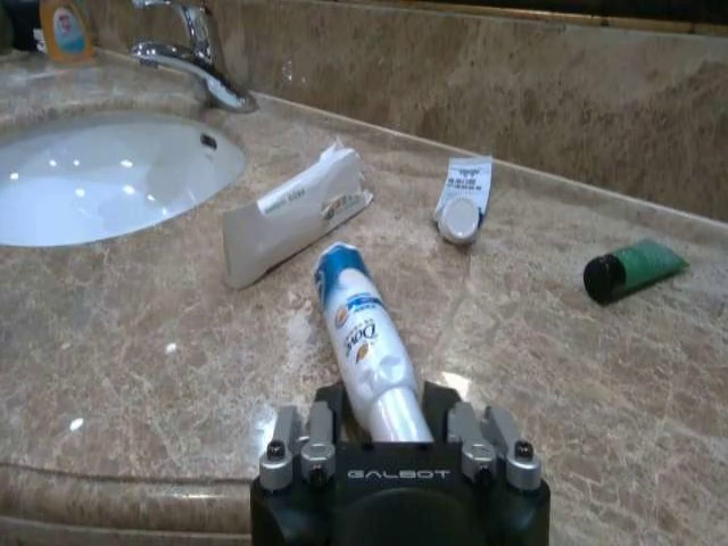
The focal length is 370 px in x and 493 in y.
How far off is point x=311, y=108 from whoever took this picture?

Point x=311, y=108 appears at a camera distance of 61.7 centimetres.

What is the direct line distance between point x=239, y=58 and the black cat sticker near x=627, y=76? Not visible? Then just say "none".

none

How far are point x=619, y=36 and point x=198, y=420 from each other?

The direct distance between point x=619, y=36 and point x=198, y=420 works out to 44.9 centimetres.

